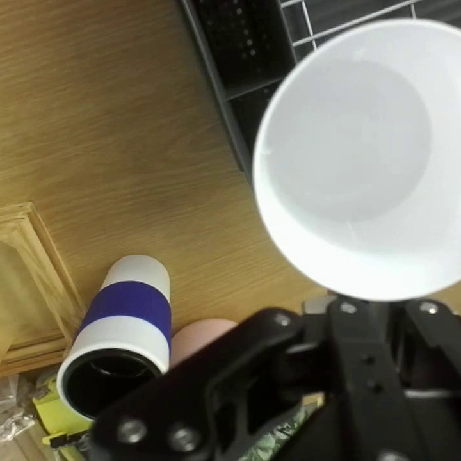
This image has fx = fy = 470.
[INFO] the cup at [118, 354] tip-to-tip length: 16.6 cm
